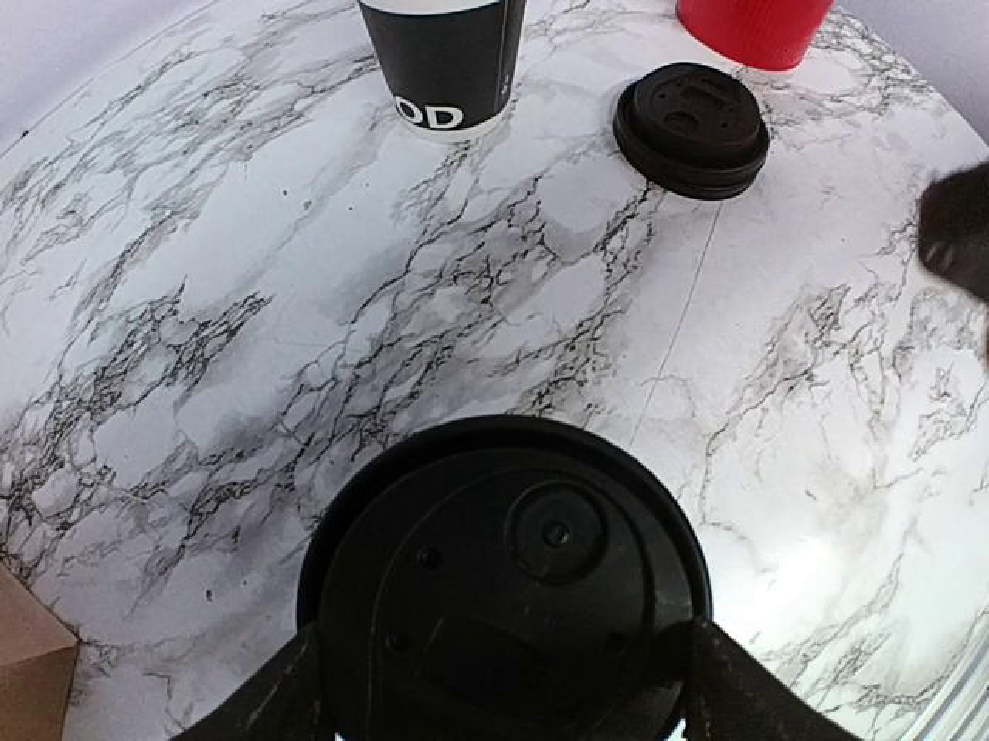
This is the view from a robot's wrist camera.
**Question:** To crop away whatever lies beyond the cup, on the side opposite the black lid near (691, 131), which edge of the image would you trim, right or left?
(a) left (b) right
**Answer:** (a) left

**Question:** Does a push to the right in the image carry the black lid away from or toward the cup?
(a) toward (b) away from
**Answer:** (b) away from

